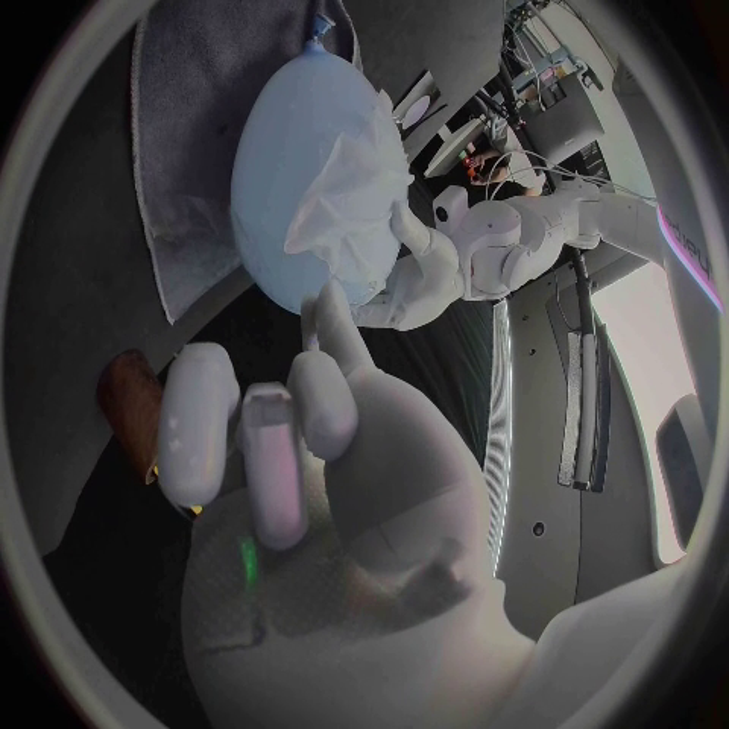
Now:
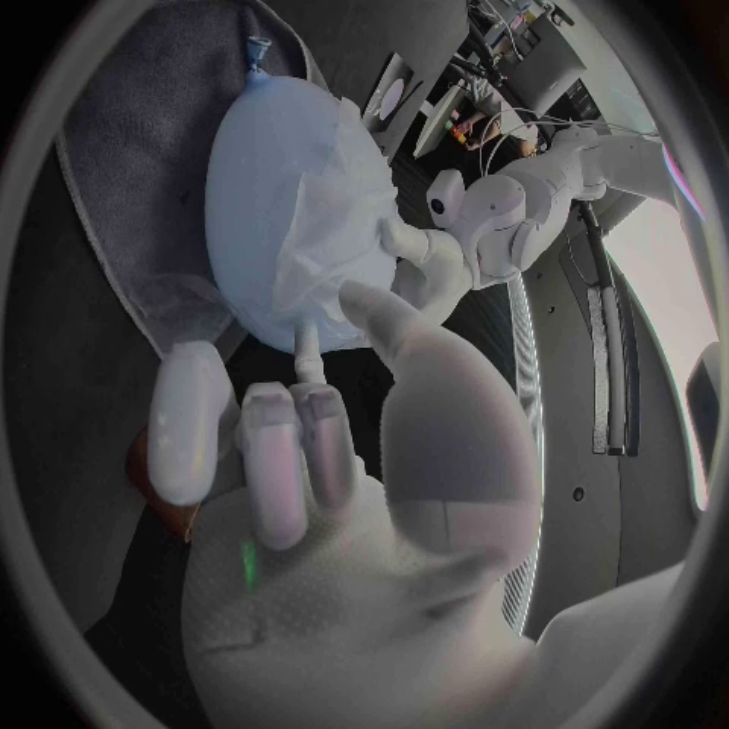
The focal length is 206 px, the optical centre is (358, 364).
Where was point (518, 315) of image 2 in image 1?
[500, 350]
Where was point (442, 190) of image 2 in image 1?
[448, 201]
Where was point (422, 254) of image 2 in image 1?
[424, 246]
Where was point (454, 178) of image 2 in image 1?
[461, 194]
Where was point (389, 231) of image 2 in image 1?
[399, 212]
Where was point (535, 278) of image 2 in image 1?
[520, 320]
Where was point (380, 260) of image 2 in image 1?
[387, 238]
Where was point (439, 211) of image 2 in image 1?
[442, 219]
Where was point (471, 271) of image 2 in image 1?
[464, 279]
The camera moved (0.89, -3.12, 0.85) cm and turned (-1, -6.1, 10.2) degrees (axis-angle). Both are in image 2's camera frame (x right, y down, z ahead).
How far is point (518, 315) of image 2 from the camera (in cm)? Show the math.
Match in image 1: (500, 350)
Lens distortion: too large to triangulate
Depth by eye: about 177.7 cm
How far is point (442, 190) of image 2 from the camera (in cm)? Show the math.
Match in image 1: (448, 201)
Lens distortion: too large to triangulate
Depth by eye: about 18.1 cm
